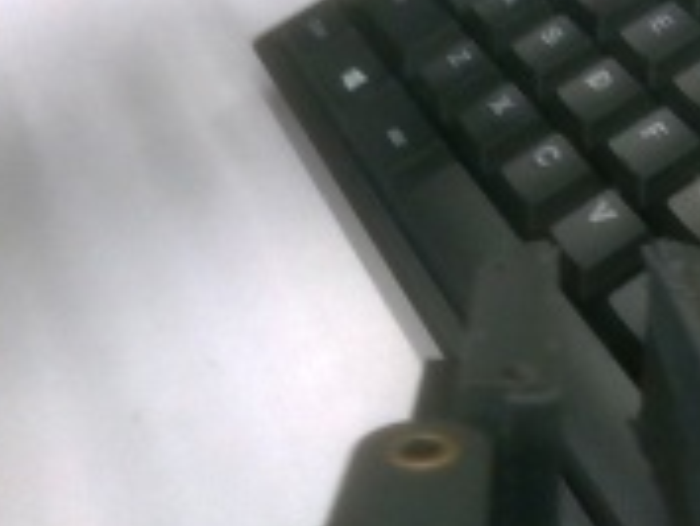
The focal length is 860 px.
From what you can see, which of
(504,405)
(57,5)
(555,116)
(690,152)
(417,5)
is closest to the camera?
(504,405)

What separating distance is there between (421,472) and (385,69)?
0.146 m

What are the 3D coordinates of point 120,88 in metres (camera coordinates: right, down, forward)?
(-0.063, -0.050, 0.262)

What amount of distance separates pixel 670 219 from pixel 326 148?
8.3 cm

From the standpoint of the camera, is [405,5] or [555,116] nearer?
[555,116]

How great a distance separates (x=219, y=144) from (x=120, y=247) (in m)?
0.036

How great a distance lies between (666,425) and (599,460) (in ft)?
0.142

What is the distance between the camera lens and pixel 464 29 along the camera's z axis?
202mm

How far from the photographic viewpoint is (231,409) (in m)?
0.185

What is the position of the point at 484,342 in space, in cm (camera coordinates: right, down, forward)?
(1.3, 0.7, 8.1)

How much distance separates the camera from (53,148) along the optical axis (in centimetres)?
25.8

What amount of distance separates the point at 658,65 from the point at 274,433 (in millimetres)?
107

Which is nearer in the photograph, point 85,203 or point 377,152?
point 377,152

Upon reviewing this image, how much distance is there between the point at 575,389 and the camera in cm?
13.3

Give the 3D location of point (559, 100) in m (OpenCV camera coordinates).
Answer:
(0.043, -0.033, 0.171)

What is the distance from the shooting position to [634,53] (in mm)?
170

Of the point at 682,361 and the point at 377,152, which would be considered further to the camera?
the point at 377,152

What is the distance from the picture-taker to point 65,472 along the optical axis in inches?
7.56

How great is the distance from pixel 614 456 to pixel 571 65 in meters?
0.087

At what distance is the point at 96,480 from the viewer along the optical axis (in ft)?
0.615

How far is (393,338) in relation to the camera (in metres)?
0.179

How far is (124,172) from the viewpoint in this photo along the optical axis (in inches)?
9.47

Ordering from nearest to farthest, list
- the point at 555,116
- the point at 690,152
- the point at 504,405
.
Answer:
the point at 504,405 → the point at 690,152 → the point at 555,116
